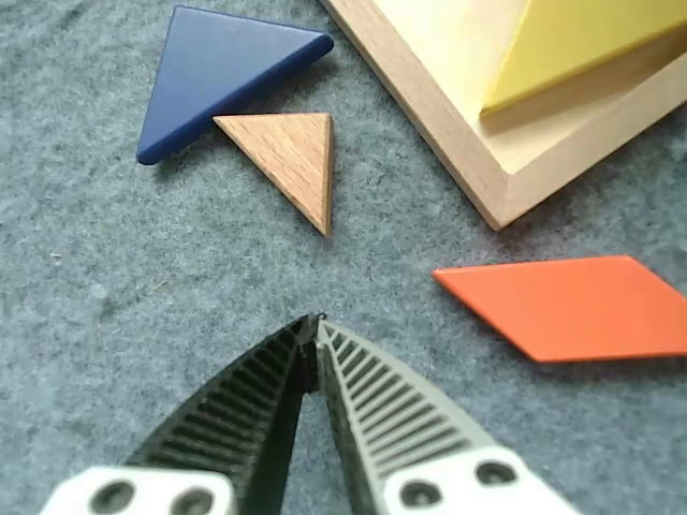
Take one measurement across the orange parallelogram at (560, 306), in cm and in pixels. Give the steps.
Real size: about 2.5 cm
Edges: (558, 259), (564, 360)
Apparent size = sqrt((564 - 558)^2 + (360 - 259)^2) = 101 px
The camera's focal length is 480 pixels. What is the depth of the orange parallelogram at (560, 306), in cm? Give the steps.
Distance from the camera = focal length * real size / apparent size = 480 * 2.5 / 101 = 11.9 cm
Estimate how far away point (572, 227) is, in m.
0.130
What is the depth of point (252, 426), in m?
0.091
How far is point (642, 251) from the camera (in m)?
0.127
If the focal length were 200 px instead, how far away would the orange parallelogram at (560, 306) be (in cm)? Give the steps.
Distance from the camera = focal length * real size / apparent size = 200 * 2.5 / 101 = 5.0 cm
